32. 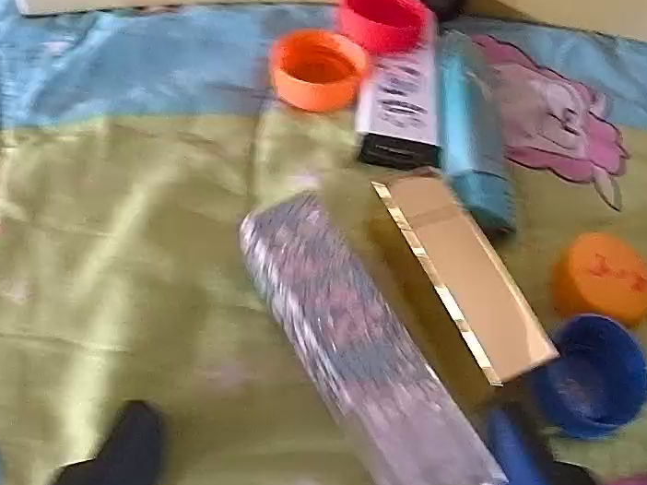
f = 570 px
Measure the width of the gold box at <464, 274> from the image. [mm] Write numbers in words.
Twenty-four millimetres
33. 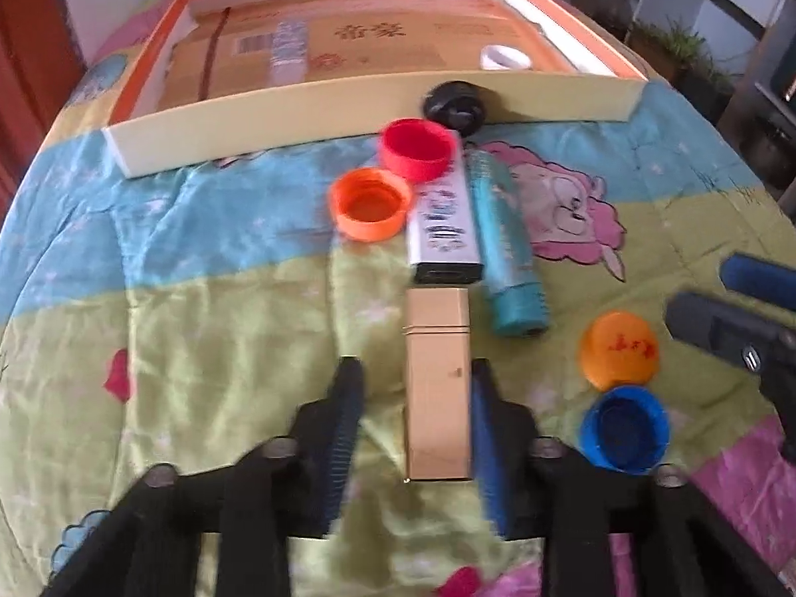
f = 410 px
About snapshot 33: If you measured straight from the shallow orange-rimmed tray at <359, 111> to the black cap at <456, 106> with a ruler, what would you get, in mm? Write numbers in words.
Forty-four millimetres
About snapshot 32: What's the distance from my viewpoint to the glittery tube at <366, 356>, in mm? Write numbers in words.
One hundred sixteen millimetres
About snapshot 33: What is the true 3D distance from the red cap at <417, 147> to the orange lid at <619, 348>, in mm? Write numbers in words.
One hundred eleven millimetres
